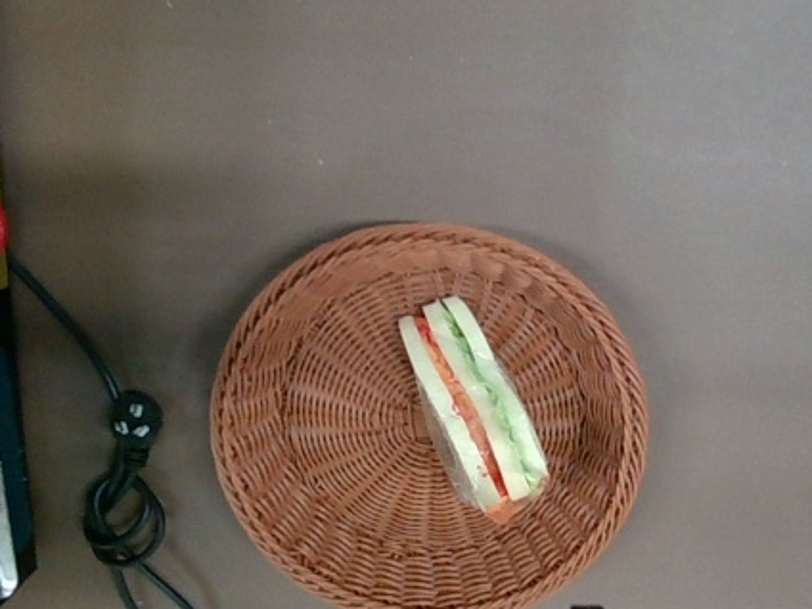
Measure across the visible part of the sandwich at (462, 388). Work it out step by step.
Actual span ≈ 14.6 cm
Edges: (425, 307), (518, 509)
Apparent span = √((518 - 425)² + (509 - 307)²) = 222 px
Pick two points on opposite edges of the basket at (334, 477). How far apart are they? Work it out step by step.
Actual span ≈ 28.9 cm
Edges: (213, 425), (646, 425)
Apparent span = 646 - 213 = 433 px
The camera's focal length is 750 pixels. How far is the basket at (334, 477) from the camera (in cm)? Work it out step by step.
Distance = focal length · actual span / apparent span = 750 · 28.9 / 433 = 50.1 cm
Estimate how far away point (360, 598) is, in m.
0.531
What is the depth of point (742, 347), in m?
0.540
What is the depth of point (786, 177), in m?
0.507
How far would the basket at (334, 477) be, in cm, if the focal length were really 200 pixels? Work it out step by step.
Distance = focal length · actual span / apparent span = 200 · 28.9 / 433 = 13.3 cm
